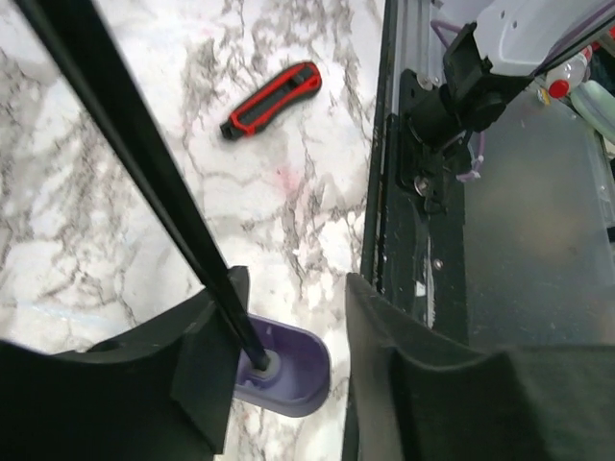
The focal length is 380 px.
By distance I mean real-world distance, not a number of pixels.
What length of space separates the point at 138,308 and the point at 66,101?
17.4 cm

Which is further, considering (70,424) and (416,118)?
(416,118)

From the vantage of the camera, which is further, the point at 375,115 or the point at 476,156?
the point at 476,156

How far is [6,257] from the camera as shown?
9.54 inches

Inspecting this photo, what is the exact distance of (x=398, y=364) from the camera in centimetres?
6.3

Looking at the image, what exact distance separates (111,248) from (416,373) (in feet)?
0.901

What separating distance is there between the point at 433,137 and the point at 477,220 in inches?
5.05

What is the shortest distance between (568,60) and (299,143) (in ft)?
2.236

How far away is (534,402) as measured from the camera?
0.032 metres

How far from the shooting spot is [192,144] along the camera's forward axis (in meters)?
0.335

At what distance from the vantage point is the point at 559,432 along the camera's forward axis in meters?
0.030

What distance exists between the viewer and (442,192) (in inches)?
18.79

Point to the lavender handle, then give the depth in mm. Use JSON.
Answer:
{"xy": [288, 370], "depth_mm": 146}

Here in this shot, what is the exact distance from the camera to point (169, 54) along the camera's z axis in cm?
35.4

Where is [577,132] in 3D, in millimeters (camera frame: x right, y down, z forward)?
(557, -215, 776)

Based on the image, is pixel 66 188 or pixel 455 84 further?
pixel 455 84

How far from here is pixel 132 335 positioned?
0.272 ft

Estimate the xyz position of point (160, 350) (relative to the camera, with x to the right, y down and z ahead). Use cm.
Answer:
(-2.8, 2.2, 7.1)
